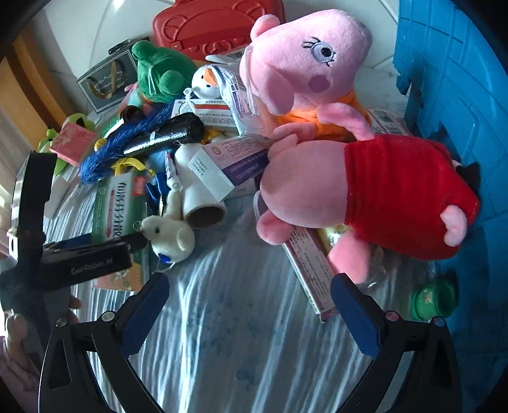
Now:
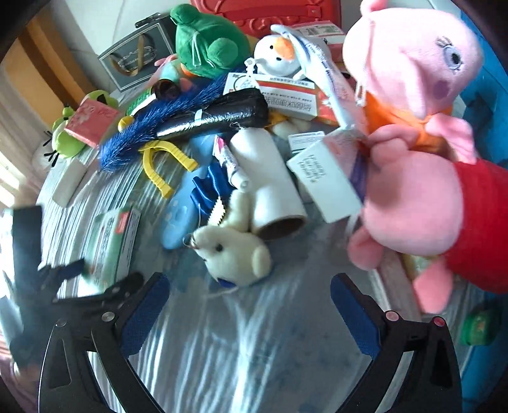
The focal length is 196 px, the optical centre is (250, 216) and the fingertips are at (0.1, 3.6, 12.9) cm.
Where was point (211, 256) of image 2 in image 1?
[152, 237]
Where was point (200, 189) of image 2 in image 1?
[151, 192]
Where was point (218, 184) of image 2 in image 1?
[160, 187]
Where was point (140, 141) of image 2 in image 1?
[111, 158]
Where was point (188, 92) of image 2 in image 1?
[148, 116]
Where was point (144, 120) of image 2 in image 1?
[115, 141]
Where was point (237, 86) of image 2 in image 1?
[181, 111]
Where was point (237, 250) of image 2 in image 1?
[169, 231]
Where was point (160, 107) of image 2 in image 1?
[127, 130]
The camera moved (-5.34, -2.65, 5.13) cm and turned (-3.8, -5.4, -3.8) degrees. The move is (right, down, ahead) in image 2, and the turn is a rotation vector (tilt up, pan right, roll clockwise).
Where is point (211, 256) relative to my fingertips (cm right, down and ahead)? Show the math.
Same point in image 1: (152, 237)
Lens distortion: small
With the camera's turn undone = (152, 237) rotated by (3.8, 5.4, 3.8) degrees = (174, 218)
Parallax in y = 218 - 256 = -38 px
Pixels from centre = 218 - 216 = 2 px
Depth = (focal length × move down - pixels from centre × move ahead) / parallax = (196 × (-2.65) - 2 × 5.13) / (-38) = (-519.4 - 10.26) / (-38) = -529.66 / (-38) = 13.9 cm
Right of the camera = (x - centre x) × depth / focal length = (211 - 250) × 13.9 / 196 = -2.8 cm
Down from the camera = (y - centre y) × depth / focal length = (256 - 216) × 13.9 / 196 = 2.8 cm
From the fingertips = (right, down, depth) - fingertips = (-2.8, 2.8, 13.9) - (0.1, 3.6, 12.9) = (-2.9, -0.8, 1.0) cm
Is that point where the fingertips would close? maybe
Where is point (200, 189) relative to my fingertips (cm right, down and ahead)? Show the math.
Same point in image 1: (151, 192)
Lens distortion: too large to triangulate
Depth by eye ≈ 16.7 cm
Right of the camera ≈ -4.4 cm
Down from the camera ≈ -2.4 cm
From the fingertips = (right, down, depth) - fingertips = (-4.4, -2.4, 16.7) - (0.1, 3.6, 12.9) = (-4.5, -6.0, 3.8) cm
Is that point where the fingertips would close? no
